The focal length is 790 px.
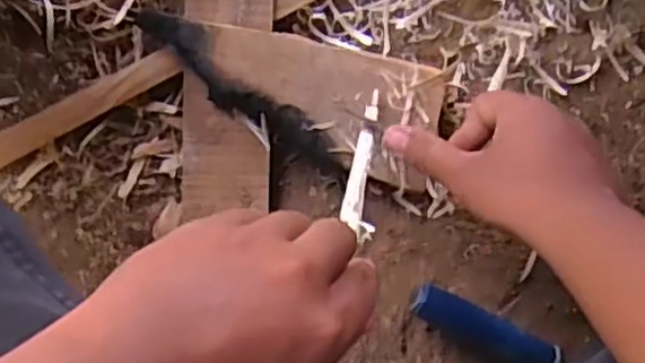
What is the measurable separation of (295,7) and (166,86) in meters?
0.105

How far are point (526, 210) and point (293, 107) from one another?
0.622 feet

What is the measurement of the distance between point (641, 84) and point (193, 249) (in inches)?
15.87

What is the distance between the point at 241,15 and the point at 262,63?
4.3cm

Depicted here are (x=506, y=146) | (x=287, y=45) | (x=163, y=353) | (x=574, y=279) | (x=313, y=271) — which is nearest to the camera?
(x=163, y=353)

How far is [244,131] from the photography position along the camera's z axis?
53.3cm

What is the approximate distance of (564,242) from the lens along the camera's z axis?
371mm

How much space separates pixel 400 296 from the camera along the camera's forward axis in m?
0.550

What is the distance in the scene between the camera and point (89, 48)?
536mm

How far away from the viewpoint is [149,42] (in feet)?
1.789

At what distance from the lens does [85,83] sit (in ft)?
1.761

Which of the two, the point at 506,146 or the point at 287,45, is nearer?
the point at 506,146

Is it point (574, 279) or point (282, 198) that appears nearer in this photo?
point (574, 279)

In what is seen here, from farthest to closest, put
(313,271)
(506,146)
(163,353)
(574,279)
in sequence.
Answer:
(506,146) → (574,279) → (313,271) → (163,353)

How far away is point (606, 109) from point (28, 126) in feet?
1.331

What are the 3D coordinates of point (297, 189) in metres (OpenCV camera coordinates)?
(-0.018, 0.006, 0.556)

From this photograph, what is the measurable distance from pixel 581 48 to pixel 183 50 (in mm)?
286

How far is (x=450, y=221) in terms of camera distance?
0.552m

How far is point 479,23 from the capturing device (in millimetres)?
563

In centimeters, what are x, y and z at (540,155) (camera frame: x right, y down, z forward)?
(11.5, -1.4, 41.7)

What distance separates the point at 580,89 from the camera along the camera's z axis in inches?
22.62

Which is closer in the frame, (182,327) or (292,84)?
(182,327)

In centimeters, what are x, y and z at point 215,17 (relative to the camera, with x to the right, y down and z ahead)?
(-7.3, -11.2, 53.9)
